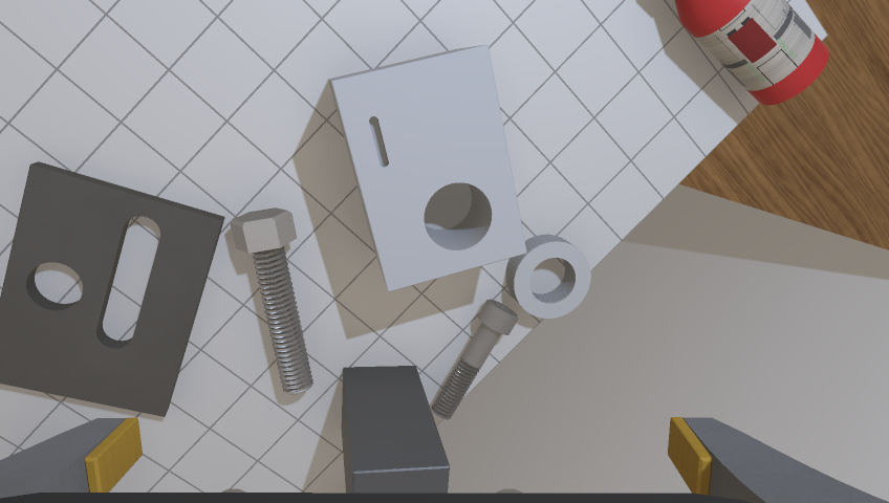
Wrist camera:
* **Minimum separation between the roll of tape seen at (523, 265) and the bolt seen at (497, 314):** 0.6 centimetres
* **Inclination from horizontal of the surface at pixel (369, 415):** 90°
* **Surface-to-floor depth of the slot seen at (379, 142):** 0.6 centimetres
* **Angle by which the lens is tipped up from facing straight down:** 20°
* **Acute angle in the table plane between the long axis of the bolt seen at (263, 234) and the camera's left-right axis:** 83°
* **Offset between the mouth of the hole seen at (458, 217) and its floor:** 4.6 centimetres
